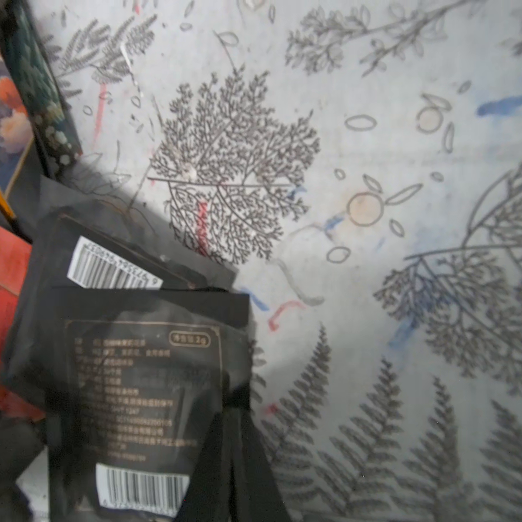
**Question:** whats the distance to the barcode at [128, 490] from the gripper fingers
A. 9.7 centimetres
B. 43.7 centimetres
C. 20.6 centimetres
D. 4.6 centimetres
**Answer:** D

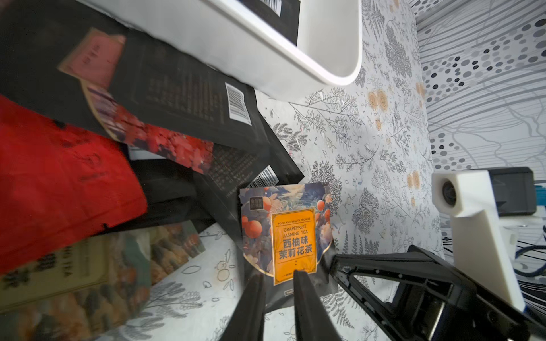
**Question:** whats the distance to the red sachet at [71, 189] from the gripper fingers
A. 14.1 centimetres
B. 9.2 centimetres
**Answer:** B

